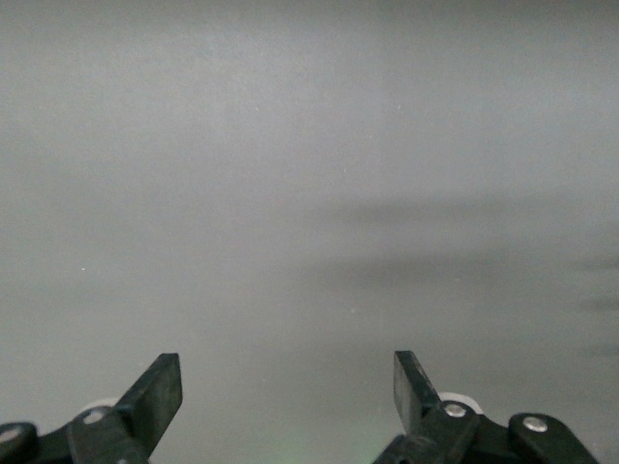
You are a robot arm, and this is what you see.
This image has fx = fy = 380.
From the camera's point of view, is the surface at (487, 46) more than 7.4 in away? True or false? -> True.
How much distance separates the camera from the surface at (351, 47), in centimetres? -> 46.1 cm.
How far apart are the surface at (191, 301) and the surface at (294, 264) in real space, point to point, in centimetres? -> 16.4 cm.
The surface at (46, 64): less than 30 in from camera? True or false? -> True.
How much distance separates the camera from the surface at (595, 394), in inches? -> 23.5 in.
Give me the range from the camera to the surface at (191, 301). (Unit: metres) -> 0.557 m.
